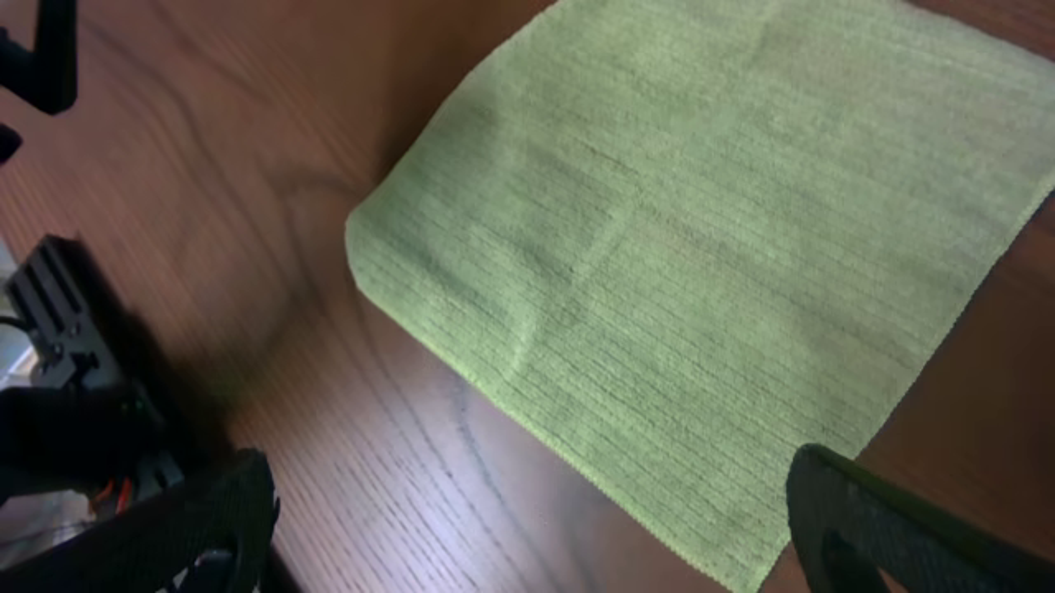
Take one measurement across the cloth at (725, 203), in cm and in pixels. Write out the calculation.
True size ≈ 30.1 cm
Edge pixels: (509, 39), (929, 358)
Apparent size = sqrt((929 - 509)^2 + (358 - 39)^2) = 527 px
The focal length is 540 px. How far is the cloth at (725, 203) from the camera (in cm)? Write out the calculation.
Distance = focal length * true size / apparent size = 540 * 30.1 / 527 = 30.8 cm
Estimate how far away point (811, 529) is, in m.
0.085
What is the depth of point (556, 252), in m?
0.313
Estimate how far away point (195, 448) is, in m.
0.363
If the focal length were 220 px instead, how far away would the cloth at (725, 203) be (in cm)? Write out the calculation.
Distance = focal length * true size / apparent size = 220 * 30.1 / 527 = 12.6 cm
